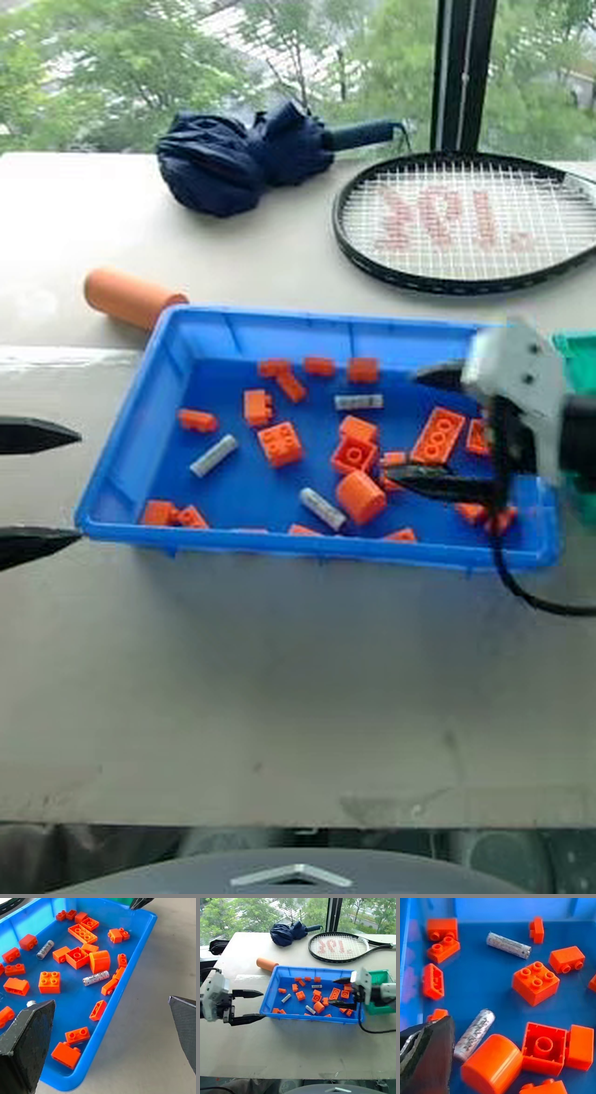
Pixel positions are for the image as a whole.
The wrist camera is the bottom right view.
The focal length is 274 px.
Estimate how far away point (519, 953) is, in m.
0.28
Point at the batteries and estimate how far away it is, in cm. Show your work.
Location: (508, 945)
Opposite edges: (487, 938), (529, 953)
Span in pixels = √((529 − 487)² + (953 − 938)²) = 45 px
Actual span ≈ 4.7 cm
Distance = focal length × actual span / span in pixels = 274 × 4.7 / 45 = 28.6 cm
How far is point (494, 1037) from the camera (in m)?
0.19
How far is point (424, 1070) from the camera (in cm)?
7.0
